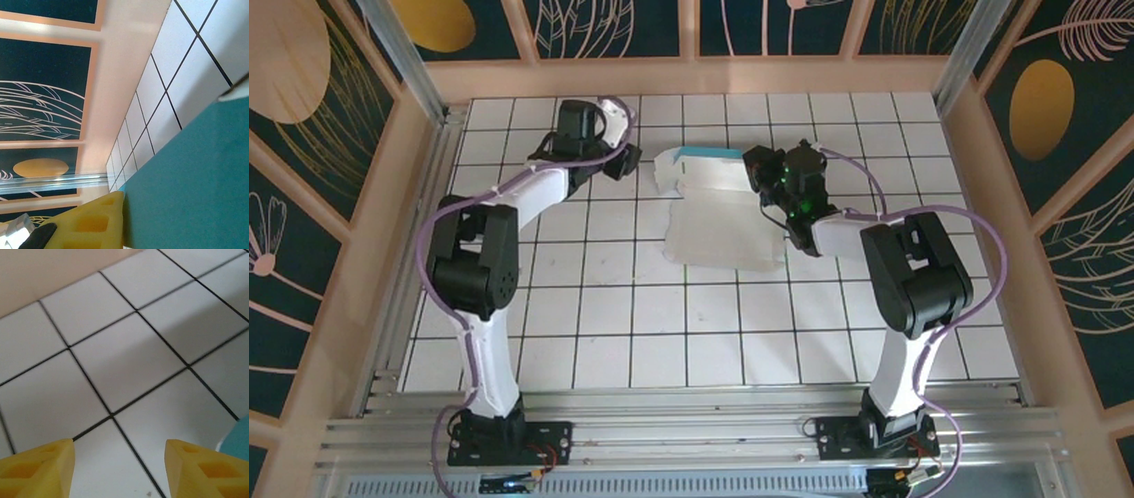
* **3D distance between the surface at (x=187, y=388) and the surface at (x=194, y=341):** 6 centimetres
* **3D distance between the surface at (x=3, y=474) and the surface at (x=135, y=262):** 32 centimetres
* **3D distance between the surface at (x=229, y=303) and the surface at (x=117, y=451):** 23 centimetres
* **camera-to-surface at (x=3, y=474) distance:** 6 centimetres
